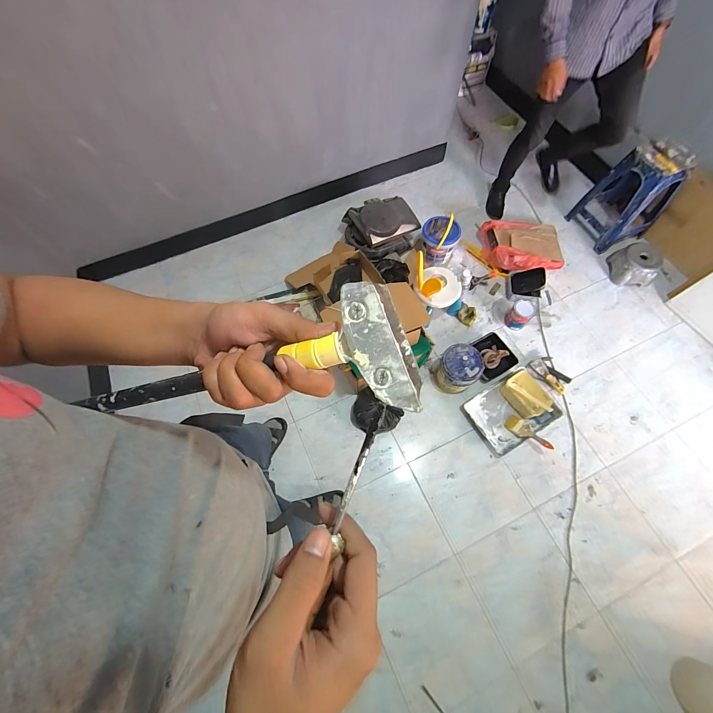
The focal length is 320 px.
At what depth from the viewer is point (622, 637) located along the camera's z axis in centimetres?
130.1

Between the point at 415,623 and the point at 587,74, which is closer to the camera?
the point at 415,623

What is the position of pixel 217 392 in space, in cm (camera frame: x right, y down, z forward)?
(-10.8, 2.8, 25.3)

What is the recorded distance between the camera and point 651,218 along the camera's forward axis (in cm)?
206.1

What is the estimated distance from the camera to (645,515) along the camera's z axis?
1.458 meters

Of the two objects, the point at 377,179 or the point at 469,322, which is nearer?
the point at 469,322

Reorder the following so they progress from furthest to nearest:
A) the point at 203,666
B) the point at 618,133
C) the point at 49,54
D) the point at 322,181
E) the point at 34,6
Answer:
1. the point at 322,181
2. the point at 618,133
3. the point at 49,54
4. the point at 34,6
5. the point at 203,666

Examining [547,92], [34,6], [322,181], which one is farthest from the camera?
[322,181]

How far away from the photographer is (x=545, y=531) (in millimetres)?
1423

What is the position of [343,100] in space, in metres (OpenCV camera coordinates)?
(-0.074, -1.407, 1.782)

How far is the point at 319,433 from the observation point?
159.4cm

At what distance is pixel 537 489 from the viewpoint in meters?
1.497

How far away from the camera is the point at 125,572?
222 millimetres

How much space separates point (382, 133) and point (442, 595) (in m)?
2.521

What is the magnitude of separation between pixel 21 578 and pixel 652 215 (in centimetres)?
297.3

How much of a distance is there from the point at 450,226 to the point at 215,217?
140.3cm

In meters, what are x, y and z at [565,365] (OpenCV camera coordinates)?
(1.160, 0.048, 1.795)

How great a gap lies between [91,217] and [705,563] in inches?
134.04

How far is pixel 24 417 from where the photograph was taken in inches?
8.46

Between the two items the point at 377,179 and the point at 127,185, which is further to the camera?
the point at 377,179

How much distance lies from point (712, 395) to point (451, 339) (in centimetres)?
137.2

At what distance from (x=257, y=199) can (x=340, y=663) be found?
2.256 meters

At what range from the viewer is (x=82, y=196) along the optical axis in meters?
1.618
